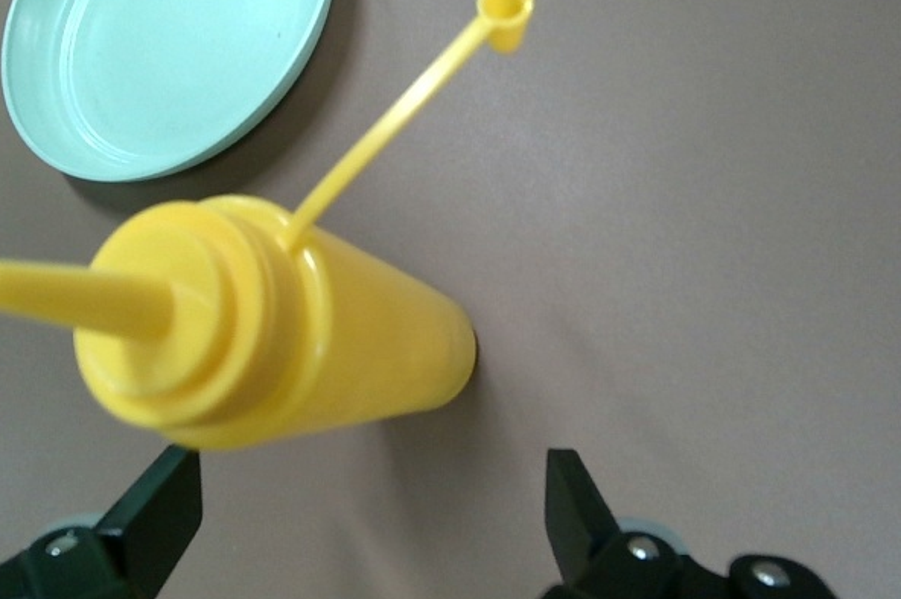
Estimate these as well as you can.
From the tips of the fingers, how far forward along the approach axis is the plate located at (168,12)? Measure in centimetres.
17.7 centimetres.
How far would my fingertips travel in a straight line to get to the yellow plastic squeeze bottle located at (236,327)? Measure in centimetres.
8.8 centimetres.
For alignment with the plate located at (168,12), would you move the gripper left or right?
Left.
